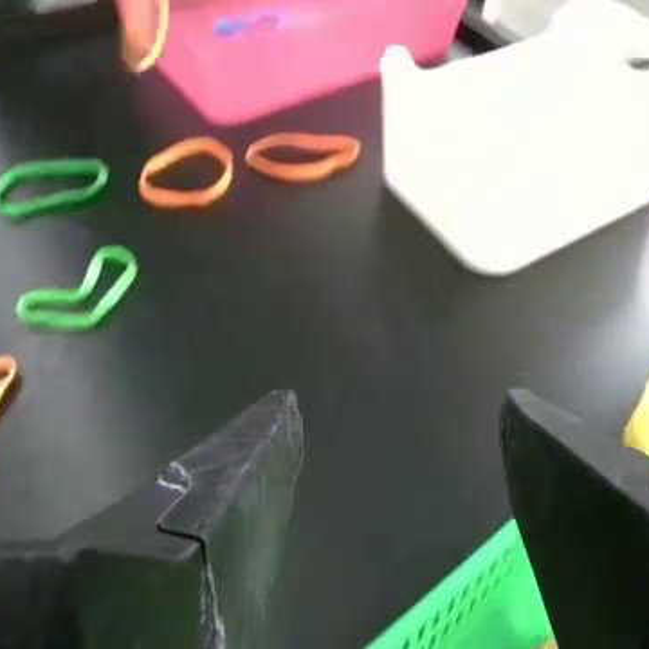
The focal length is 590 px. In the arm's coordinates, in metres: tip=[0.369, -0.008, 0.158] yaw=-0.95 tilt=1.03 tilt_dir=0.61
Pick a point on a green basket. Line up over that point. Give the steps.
Green basket: at (484, 612)
Where the gripper would land: (370, 617)
Offset right in the image ≈ 0.046 m
Offset up in the image ≈ 0.000 m
Image right, in the arm's axes = (cos(yaw), sin(yaw)) = (cos(-0.95), sin(-0.95)) = (0.582, -0.813)
Image up, in the arm's axes = (-sin(yaw), cos(yaw)) = (0.813, 0.582)
Move = offset right * image right + offset up * image up = 0.046 * (0.582, -0.813) + 0.000 * (0.813, 0.582) = (0.027, -0.037) m
Goal = tip + move = (0.369, -0.008) + (0.027, -0.037) = (0.396, -0.045) m
Distance to move = sqrt(0.027^2 + (-0.037)^2) = 0.046 m
Lined up to begin with (within 0.02 m)? 0.046 >= 0.02, so no
